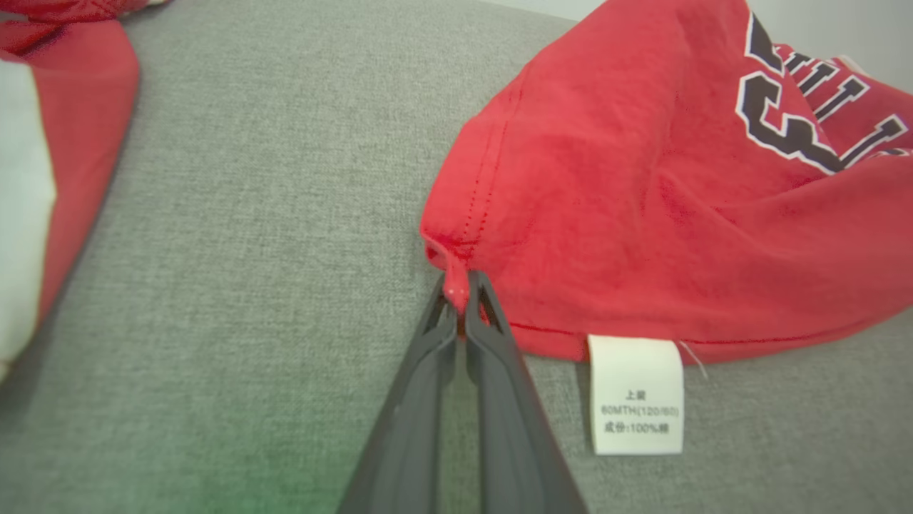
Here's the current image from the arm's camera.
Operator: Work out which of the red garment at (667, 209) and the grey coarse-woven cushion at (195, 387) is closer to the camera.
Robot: the grey coarse-woven cushion
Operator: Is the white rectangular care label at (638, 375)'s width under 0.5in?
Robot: nope
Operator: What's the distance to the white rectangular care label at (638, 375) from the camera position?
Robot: 9cm
